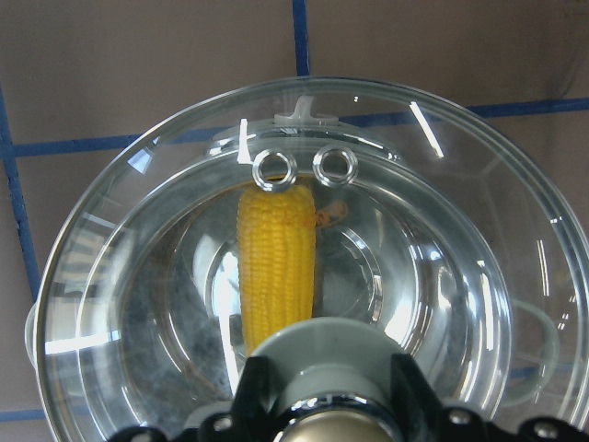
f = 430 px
Order the spot at pixel (169, 226) and the spot at pixel (343, 419) by distance to the camera: which is closest? Answer in a sentence. -> I'd say the spot at pixel (343, 419).
Is the spot at pixel (183, 319) further away from the camera than the spot at pixel (535, 53)? -> no
From this vantage point, how far off is the spot at pixel (453, 303)? Answer in a sentence. -> It's 26.4 cm away.
